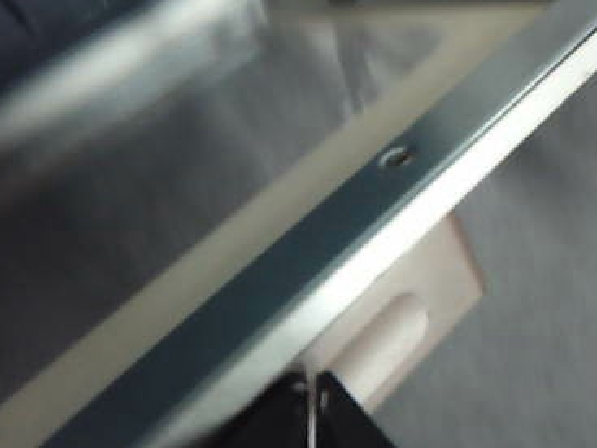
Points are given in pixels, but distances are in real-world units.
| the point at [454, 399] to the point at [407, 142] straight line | 0.192 m |
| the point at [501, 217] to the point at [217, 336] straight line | 0.244 m |
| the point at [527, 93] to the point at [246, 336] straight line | 0.065 m |
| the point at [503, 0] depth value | 0.174 m |
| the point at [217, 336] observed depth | 0.110 m |
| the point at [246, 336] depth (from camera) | 0.107 m |
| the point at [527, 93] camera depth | 0.129 m |
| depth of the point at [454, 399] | 0.298 m |
